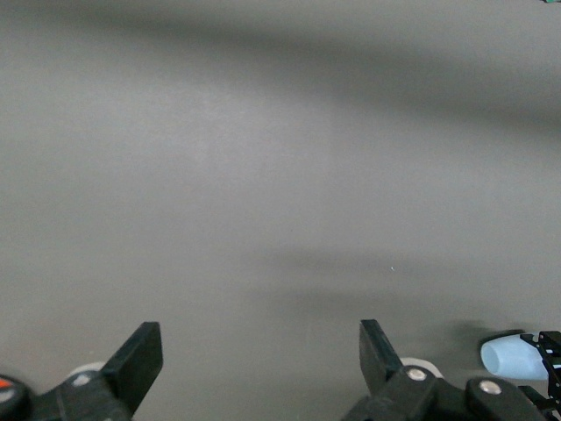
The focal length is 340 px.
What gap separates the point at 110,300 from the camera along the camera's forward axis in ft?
1.92

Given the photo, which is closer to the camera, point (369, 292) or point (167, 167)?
point (167, 167)

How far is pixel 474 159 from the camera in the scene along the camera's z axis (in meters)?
0.58

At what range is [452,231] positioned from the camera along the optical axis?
598mm

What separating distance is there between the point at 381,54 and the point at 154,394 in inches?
27.94

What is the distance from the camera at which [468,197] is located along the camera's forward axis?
59.2 centimetres

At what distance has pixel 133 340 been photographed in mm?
133

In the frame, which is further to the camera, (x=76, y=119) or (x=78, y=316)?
(x=78, y=316)

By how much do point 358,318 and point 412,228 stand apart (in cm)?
18.7

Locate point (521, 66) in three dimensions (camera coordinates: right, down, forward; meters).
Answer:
(0.402, -0.250, 0.569)

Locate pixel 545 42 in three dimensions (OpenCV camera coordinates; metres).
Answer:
(0.440, -0.288, 0.566)

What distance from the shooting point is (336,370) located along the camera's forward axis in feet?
2.03

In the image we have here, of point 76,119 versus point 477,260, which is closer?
point 76,119

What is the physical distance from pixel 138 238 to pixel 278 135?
29.4 centimetres

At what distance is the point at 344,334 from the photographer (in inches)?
24.04

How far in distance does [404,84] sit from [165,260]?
19.73 inches

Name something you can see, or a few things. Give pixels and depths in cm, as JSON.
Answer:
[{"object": "cup", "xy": [508, 359], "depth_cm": 57.0}]

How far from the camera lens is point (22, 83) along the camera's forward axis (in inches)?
21.22
